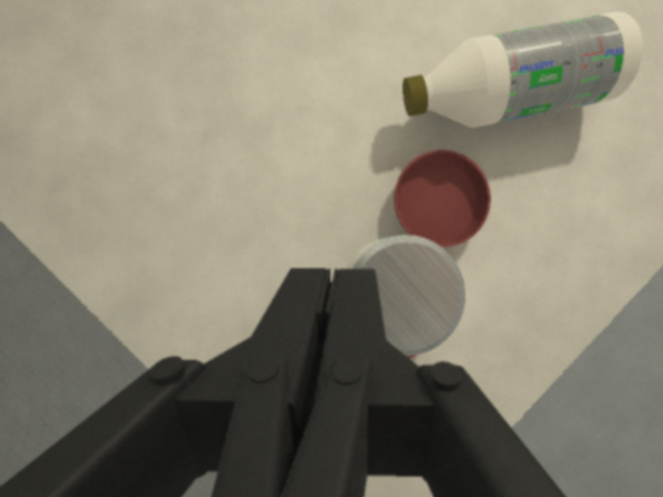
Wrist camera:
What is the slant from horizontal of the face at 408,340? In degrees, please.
0°.
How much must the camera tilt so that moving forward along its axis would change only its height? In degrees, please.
4°.
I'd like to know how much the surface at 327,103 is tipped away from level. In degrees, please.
0°.
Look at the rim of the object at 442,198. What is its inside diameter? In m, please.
0.078 m.
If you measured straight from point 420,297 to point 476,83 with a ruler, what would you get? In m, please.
0.169 m.
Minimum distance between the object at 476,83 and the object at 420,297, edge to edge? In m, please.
0.101 m.
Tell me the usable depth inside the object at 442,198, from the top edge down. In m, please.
0.017 m.
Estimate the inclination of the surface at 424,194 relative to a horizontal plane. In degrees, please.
0°.
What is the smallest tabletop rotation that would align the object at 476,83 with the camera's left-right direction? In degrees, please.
12°.
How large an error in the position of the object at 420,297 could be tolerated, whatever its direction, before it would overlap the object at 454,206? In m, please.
0.008 m.
